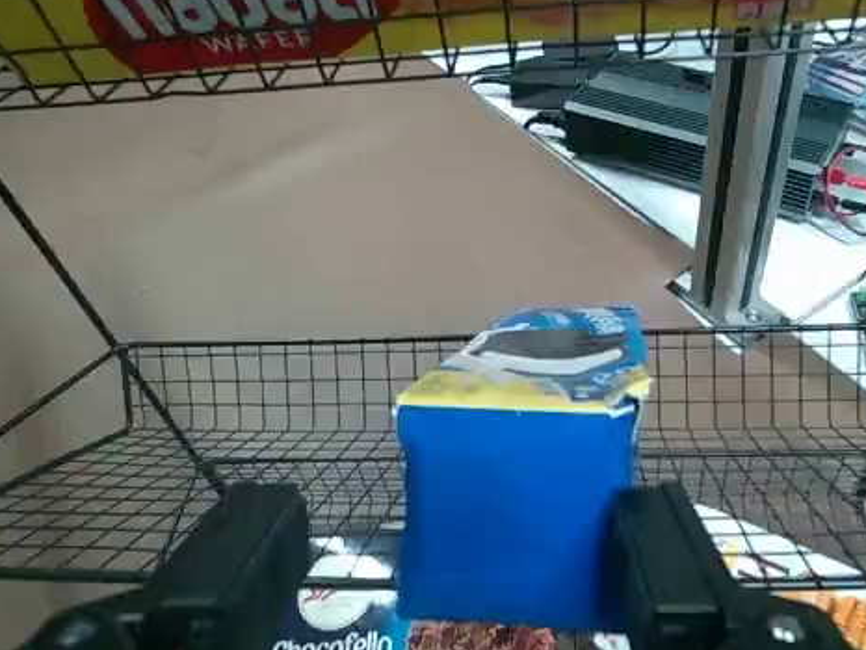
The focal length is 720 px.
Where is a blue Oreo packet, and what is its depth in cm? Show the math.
Location: (519, 433)
Opposite edges: (406, 467), (632, 467)
Size in pixels = 632 - 406 = 226 px
Physical size ~ 4.6 cm
Depth = focal length * physical size / size in pixels = 720 * 4.6 / 226 = 14.7 cm
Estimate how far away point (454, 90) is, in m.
0.839
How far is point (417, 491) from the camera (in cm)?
14.7
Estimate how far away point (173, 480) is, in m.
0.498
